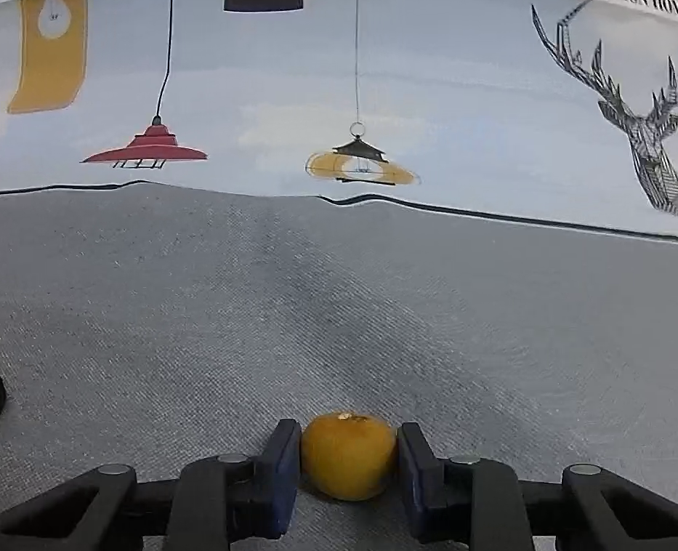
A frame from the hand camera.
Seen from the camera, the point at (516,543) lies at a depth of 7 centimeters.
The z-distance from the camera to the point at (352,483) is 12 centimeters.
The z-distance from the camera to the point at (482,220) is 28 centimeters.
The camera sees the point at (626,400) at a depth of 17 centimeters.
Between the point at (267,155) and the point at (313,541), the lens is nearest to the point at (313,541).
